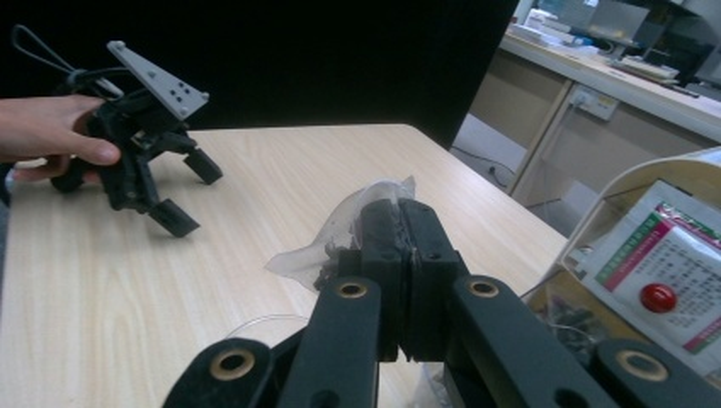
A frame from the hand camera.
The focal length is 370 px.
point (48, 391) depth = 22.2 centimetres.
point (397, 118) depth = 124.6 centimetres.
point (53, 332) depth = 25.0 centimetres.
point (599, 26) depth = 200.6 centimetres.
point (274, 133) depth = 55.5 centimetres.
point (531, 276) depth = 42.5 centimetres.
